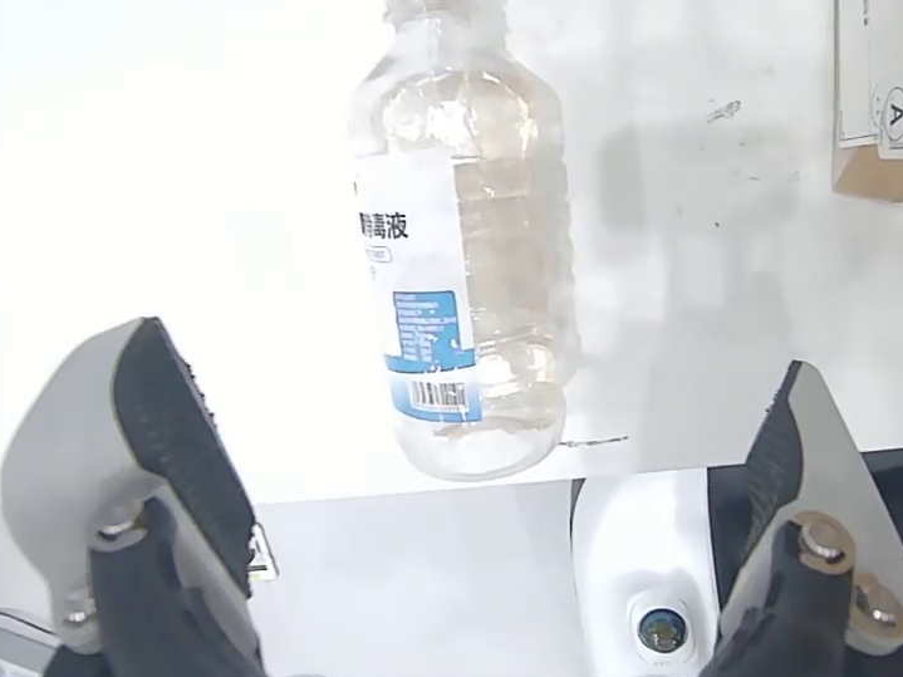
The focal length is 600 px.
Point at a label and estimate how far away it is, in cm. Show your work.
Position in the image: (402, 191)
Opposite edges: (402, 151), (433, 421)
Apparent span = √((433 − 402)² + (421 − 151)²) = 272 px
True span ≈ 8.9 cm
Distance = focal length × true span ÷ apparent span = 600 × 8.9 ÷ 272 = 19.6 cm
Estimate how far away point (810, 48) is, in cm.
21.4
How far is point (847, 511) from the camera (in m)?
0.09
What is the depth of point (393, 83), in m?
0.19
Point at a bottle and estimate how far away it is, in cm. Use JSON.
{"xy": [452, 131], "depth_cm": 18.7}
